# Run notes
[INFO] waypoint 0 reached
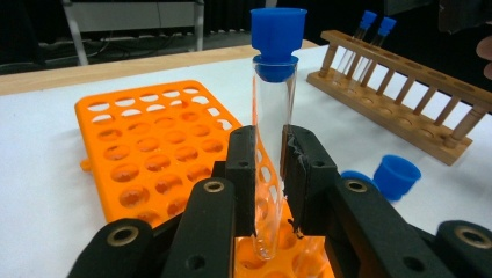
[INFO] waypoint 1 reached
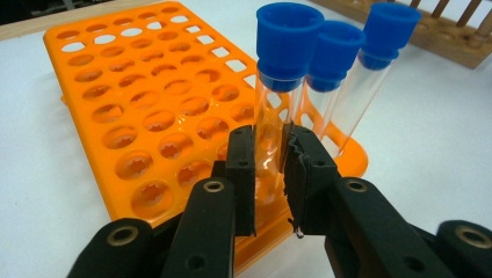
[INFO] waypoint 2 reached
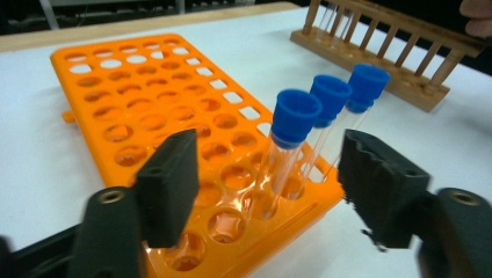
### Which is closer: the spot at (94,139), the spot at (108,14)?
the spot at (94,139)

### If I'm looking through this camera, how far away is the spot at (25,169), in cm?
18.8 cm

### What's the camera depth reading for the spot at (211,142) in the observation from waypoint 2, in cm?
16.6 cm

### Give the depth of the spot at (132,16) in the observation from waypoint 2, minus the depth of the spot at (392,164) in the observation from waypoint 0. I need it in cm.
179.4 cm

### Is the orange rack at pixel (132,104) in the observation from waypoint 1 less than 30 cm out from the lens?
yes

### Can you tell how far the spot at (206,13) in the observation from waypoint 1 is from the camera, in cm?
34.6 cm

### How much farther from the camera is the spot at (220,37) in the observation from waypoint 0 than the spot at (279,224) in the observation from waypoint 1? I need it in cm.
222.6 cm

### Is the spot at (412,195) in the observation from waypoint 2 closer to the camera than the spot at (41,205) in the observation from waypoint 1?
yes

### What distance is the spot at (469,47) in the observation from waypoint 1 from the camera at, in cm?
27.4 cm

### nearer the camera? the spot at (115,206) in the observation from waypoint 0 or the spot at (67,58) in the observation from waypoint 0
the spot at (115,206) in the observation from waypoint 0

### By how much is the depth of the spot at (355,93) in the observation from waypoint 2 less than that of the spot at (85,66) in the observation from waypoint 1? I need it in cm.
6.1 cm

